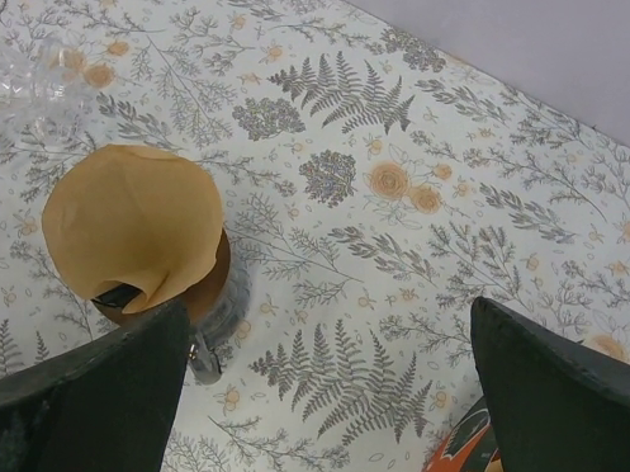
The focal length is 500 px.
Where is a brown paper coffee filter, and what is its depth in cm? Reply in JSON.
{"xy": [132, 217], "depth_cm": 31.3}
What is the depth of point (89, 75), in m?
0.511
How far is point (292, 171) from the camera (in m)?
0.493
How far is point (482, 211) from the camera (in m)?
0.497
